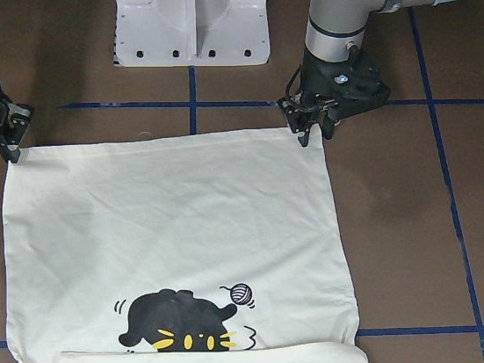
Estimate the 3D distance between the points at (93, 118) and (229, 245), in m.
0.315
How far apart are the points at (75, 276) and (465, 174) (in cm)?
62.2
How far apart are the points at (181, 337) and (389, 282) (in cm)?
31.0
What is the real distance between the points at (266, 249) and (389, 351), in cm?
22.6
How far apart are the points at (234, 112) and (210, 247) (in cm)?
25.2
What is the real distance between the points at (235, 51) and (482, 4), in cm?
48.3
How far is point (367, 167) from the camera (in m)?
0.966
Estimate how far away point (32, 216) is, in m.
0.894
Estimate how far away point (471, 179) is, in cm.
96.7
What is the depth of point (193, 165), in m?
0.945
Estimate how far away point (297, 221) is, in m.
0.913
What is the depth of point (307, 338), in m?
0.836
